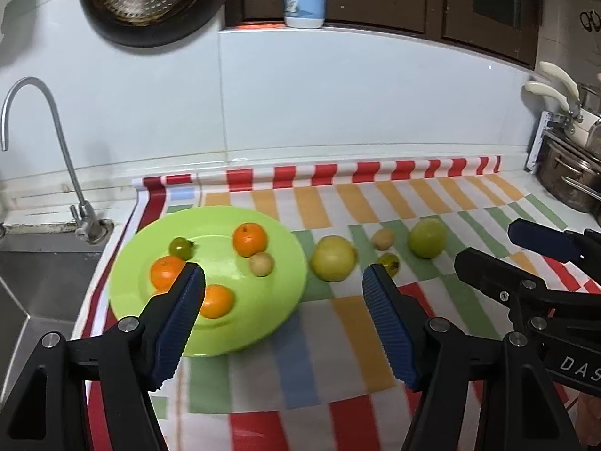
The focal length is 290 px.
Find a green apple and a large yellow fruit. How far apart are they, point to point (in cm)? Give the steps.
Green apple: at (427, 238), depth ≈ 31.7 cm
Large yellow fruit: at (333, 257), depth ≈ 28.8 cm
Difference in the image plane ≈ 12.4 cm
Depth difference = 31.7 − 28.8 = 2.9 cm
Distance = √(difference in the image plane² + depth difference²) = √(12.4² + 2.9²) = 12.7 cm
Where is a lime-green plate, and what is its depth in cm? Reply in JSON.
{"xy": [283, 288], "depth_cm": 28.3}
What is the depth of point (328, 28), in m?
0.407
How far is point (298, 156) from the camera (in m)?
0.475
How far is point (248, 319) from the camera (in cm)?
25.3
